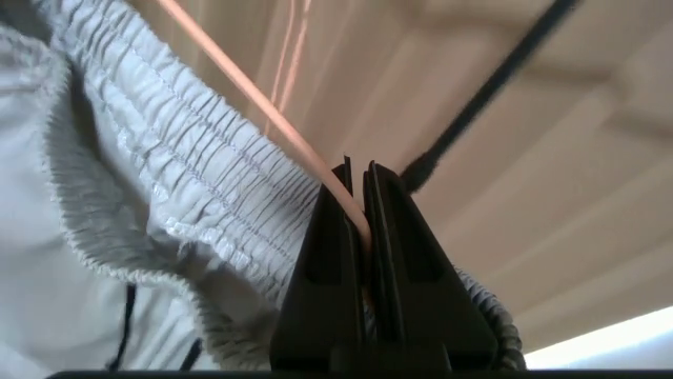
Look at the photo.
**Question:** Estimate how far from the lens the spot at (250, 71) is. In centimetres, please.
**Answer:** 62.3 centimetres

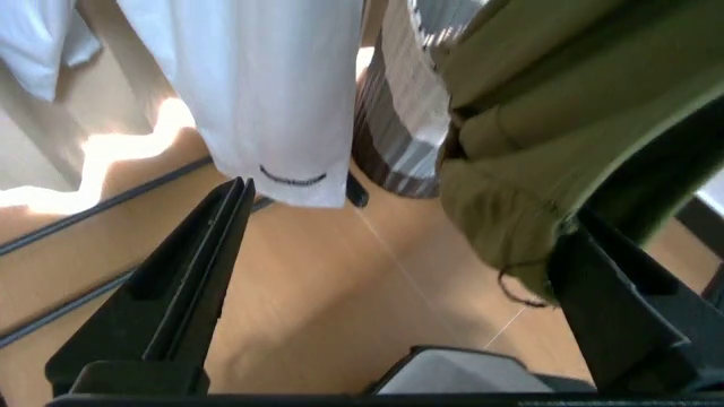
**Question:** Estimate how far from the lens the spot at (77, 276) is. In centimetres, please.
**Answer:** 70.0 centimetres

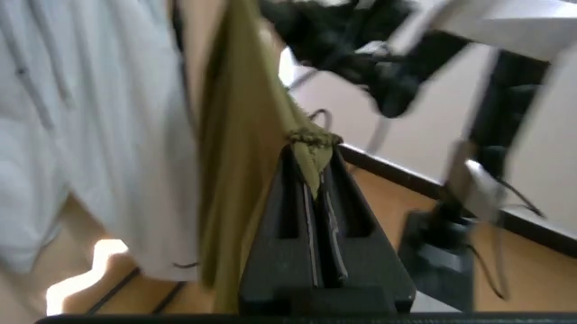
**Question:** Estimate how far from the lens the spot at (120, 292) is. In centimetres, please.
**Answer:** 95.6 centimetres

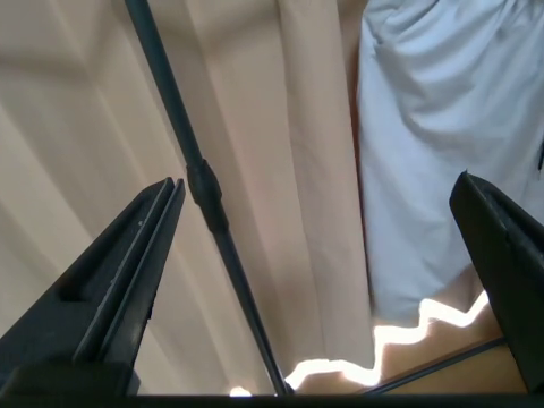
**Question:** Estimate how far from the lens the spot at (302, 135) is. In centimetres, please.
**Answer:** 61.8 centimetres

